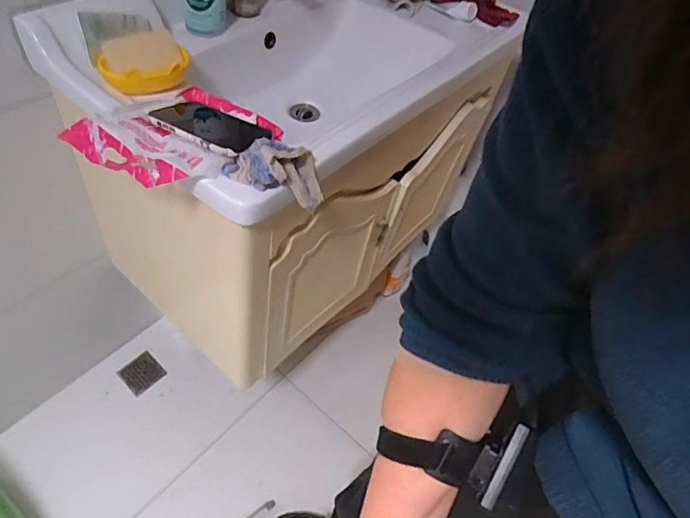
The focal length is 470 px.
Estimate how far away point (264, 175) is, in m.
0.526
